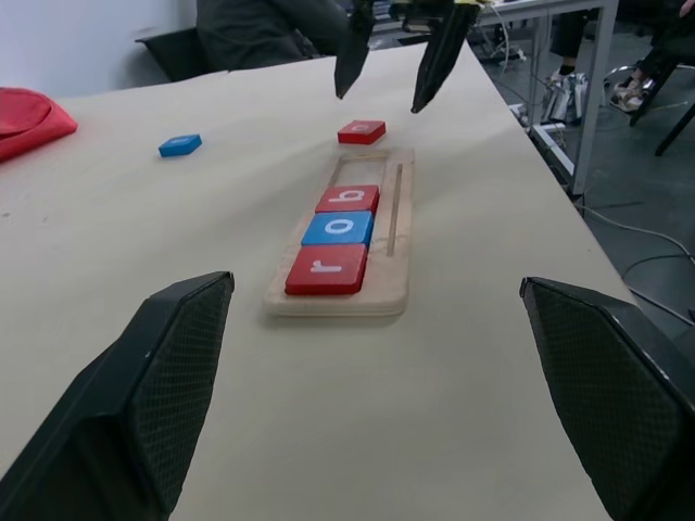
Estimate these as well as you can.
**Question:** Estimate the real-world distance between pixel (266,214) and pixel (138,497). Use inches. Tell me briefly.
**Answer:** The direct distance between pixel (266,214) and pixel (138,497) works out to 7.7 inches.

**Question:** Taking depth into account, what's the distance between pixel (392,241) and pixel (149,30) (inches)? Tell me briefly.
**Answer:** Pixel (392,241) and pixel (149,30) are 48.2 inches apart.

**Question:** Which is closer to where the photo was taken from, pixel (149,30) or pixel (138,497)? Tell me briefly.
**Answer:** Weighing pixel (149,30) against pixel (138,497) for camera distance, the nearer is pixel (138,497).

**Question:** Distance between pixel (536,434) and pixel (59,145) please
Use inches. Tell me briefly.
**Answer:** The distance of pixel (536,434) from pixel (59,145) is about 21.1 inches.

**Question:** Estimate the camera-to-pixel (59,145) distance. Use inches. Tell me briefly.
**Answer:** The camera is separated from pixel (59,145) by 18.1 inches.

